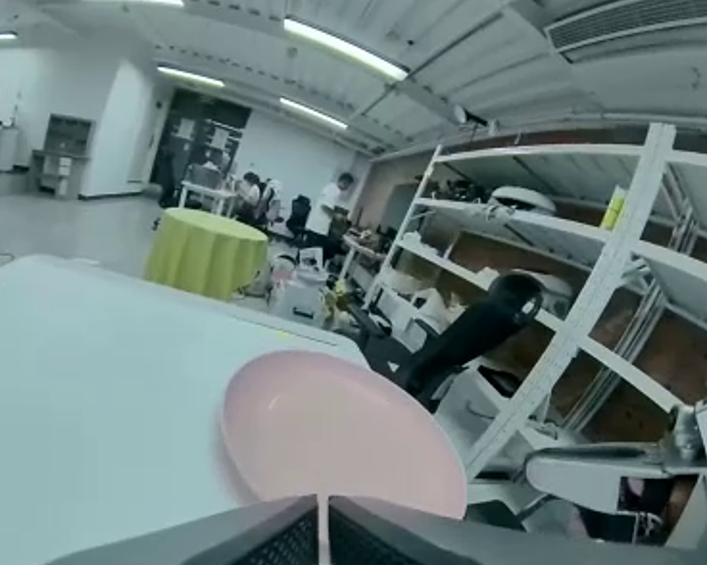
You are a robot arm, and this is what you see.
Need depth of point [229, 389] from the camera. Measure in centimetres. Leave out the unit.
23.2
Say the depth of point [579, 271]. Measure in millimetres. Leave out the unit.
1708
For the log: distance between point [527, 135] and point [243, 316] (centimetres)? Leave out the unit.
329.5
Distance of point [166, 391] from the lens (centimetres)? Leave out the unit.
23.1
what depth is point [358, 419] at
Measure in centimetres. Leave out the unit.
31.8
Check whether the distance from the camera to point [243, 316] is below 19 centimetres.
no
